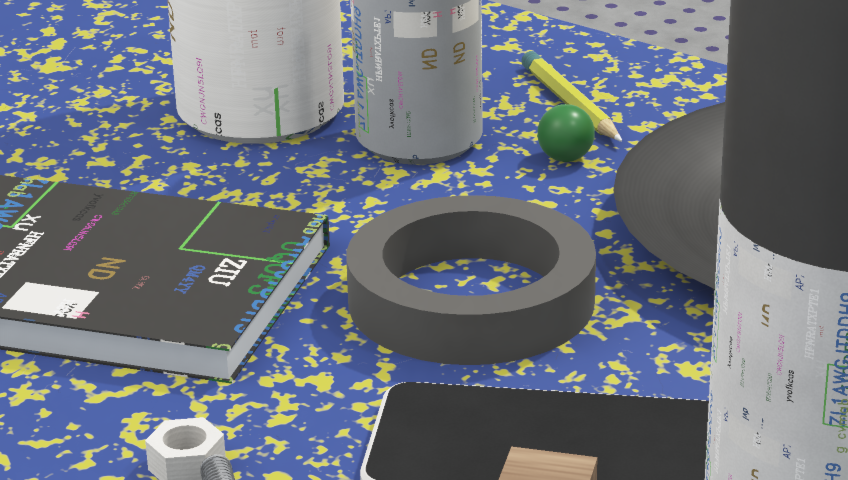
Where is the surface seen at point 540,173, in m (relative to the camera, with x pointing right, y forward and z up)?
(0.057, 1.004, 0.032)

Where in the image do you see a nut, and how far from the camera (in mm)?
(182, 448), 793 mm

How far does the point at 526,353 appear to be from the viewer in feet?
2.793

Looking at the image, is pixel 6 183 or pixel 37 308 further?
pixel 6 183

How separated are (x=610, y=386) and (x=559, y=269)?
0.204 ft

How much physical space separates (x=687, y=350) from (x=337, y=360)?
0.476 ft

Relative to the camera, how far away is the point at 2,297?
2.864 ft

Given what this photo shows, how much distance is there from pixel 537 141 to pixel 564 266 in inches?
6.90

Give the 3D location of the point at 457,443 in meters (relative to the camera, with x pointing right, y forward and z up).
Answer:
(0.013, 0.783, -0.077)

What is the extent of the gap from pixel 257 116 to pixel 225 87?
2.2cm

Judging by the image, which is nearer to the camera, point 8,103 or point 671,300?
point 671,300

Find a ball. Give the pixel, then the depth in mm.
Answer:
(565, 133), 996 mm

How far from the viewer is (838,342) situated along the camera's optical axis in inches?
23.86

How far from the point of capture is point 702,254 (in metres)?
0.903

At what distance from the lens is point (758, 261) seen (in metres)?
0.612

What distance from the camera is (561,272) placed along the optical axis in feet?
2.843

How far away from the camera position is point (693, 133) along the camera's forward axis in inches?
39.41

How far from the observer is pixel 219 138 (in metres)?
1.042

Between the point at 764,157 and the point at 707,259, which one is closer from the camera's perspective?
the point at 764,157
